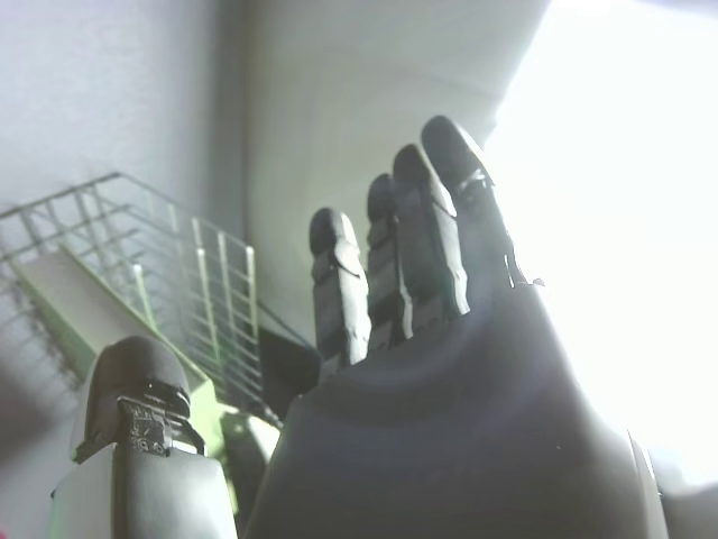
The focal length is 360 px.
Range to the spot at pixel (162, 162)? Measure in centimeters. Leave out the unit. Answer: 33.2
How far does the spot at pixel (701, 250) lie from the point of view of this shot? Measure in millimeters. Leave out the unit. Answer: 377
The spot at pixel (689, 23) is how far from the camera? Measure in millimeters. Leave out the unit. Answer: 281
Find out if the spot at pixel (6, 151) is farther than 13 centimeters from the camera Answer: Yes
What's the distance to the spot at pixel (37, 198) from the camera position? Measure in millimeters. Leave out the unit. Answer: 255
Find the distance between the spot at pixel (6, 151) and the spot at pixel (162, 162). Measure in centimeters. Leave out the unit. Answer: 11.7
